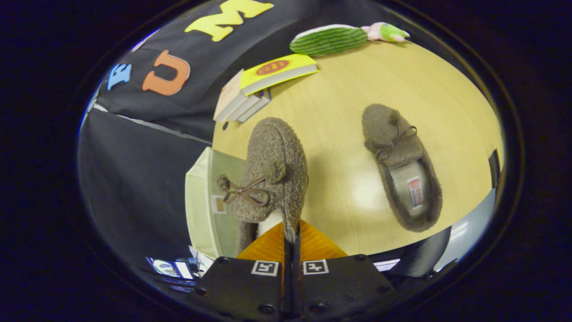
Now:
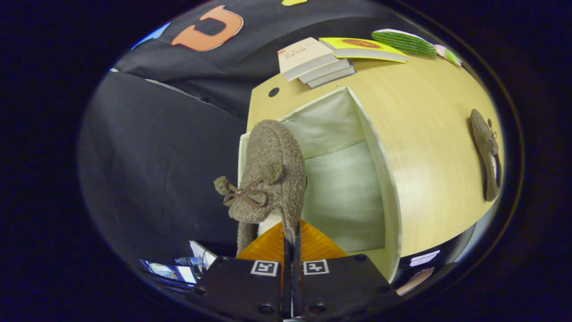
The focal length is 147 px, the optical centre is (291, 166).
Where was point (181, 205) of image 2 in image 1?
[178, 217]
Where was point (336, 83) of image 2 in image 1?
[255, 116]
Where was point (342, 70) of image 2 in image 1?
[256, 104]
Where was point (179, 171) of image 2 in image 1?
[173, 191]
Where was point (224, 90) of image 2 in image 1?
[197, 123]
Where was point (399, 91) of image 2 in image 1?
[296, 111]
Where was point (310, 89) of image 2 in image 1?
[242, 123]
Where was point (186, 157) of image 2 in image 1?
[176, 180]
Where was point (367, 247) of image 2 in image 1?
hidden
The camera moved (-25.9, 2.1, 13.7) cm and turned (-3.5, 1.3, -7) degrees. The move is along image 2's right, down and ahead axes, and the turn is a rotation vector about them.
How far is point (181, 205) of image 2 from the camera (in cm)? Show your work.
Same point in image 1: (178, 217)
Lens distortion: too large to triangulate
Estimated depth ≈ 61.1 cm
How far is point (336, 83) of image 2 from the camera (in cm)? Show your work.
Same point in image 1: (255, 116)
Lens distortion: too large to triangulate
Estimated depth ≈ 37.4 cm
